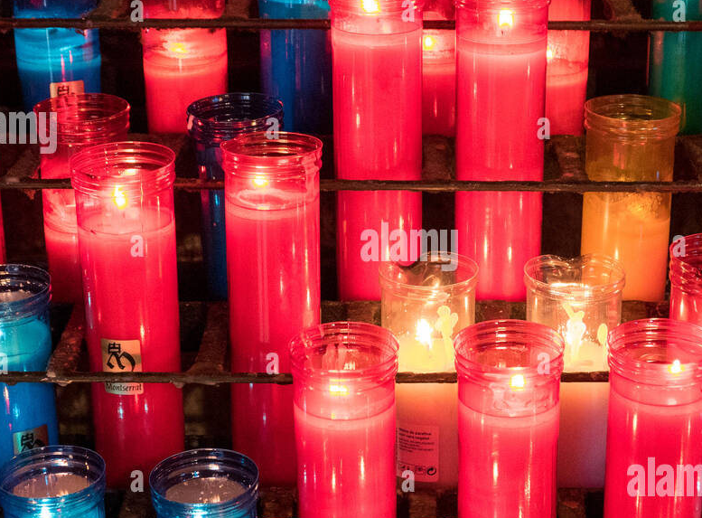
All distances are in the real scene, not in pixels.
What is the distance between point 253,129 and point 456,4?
0.35 meters

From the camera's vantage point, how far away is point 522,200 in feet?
6.76

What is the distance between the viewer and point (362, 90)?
196 cm

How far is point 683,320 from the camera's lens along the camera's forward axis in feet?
6.66

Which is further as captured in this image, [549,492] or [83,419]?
[83,419]

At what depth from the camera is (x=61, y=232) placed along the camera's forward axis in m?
2.21

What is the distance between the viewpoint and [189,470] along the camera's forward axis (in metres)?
2.09

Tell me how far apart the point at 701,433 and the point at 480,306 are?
0.41 meters

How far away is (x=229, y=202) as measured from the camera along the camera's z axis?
1954mm

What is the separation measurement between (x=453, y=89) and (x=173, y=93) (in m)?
0.45

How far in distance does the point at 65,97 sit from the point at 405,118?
556 mm

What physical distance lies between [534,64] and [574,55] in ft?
0.74

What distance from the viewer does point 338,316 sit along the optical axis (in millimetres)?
2159

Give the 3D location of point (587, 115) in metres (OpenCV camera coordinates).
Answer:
(0.36, -0.22, 2.09)

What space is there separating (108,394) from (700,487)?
2.99ft

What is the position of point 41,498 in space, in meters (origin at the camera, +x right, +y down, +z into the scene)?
(-0.44, 0.34, 1.97)

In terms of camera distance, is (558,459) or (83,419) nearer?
(558,459)

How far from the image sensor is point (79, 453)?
2.07 meters

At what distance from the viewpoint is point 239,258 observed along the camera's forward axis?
6.47ft

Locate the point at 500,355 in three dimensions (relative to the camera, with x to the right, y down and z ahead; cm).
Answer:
(21, 14, 196)
